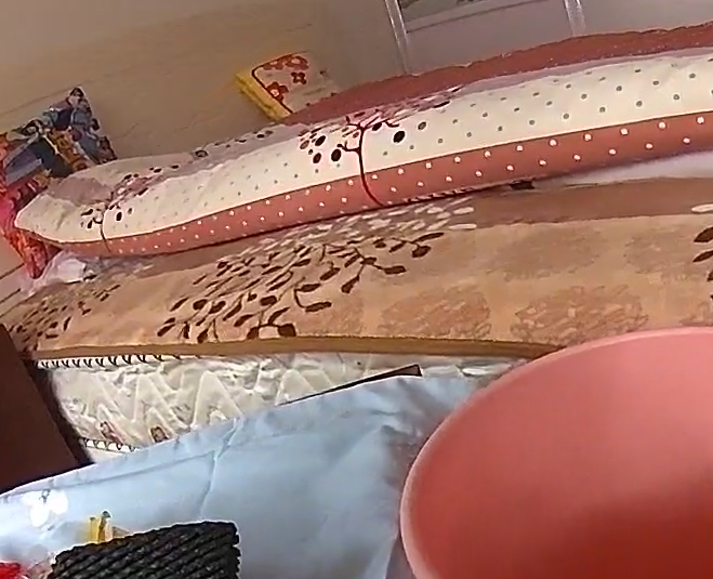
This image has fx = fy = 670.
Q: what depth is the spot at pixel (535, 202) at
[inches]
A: 26.3 inches.
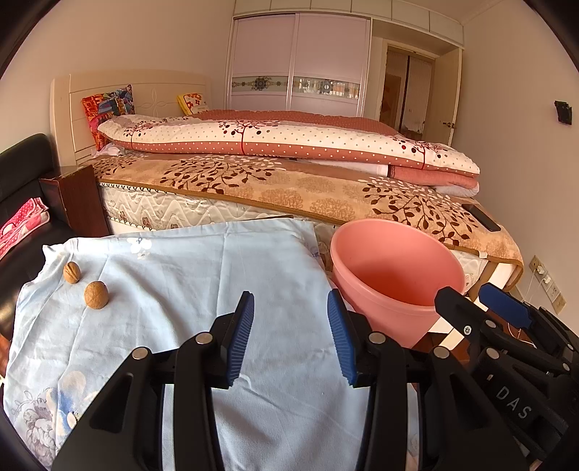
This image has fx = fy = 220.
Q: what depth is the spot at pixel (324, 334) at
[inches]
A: 8.7 inches.
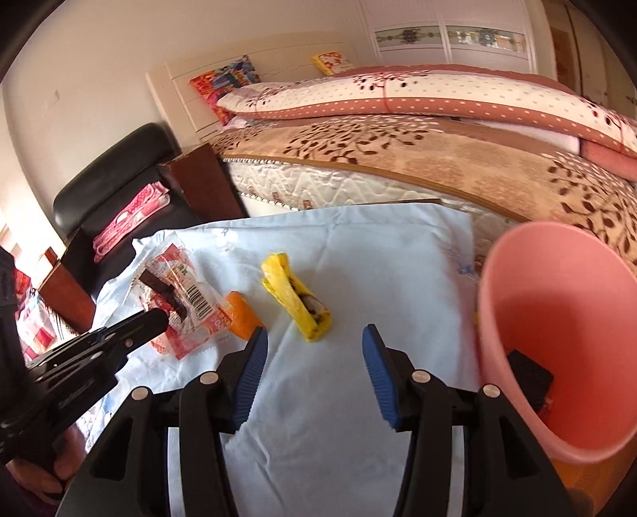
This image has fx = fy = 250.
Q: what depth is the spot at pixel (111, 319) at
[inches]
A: 10.7 inches.
